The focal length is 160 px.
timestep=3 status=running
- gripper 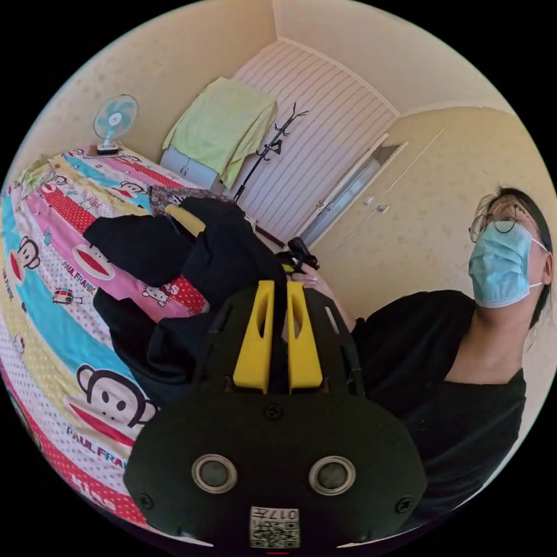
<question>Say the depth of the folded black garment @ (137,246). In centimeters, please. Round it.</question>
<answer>About 33 cm</answer>
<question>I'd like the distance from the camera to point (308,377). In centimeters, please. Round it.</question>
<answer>About 6 cm</answer>
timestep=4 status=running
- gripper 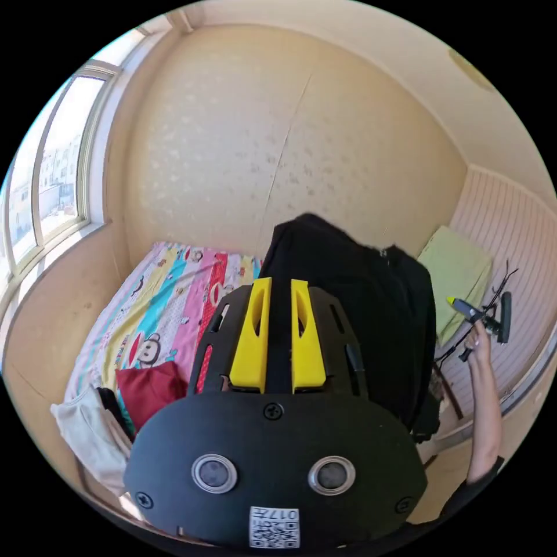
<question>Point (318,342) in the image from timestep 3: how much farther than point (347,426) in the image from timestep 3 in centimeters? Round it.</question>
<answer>About 4 cm</answer>
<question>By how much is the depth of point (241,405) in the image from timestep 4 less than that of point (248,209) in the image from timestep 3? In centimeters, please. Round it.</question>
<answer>214 cm</answer>
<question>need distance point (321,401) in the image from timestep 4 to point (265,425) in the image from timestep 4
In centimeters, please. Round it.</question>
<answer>About 2 cm</answer>
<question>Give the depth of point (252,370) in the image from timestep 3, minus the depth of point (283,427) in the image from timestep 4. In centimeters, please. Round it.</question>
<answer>2 cm</answer>
